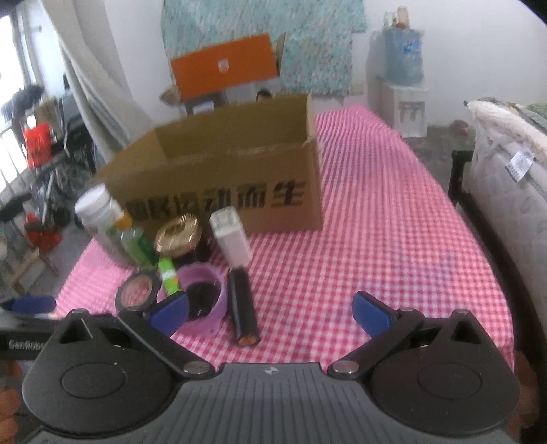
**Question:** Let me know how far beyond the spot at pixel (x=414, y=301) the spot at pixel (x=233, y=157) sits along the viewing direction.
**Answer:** 0.040m

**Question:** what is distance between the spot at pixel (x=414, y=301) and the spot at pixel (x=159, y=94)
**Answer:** 1.628m

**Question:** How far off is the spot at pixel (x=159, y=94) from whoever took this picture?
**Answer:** 1.282m

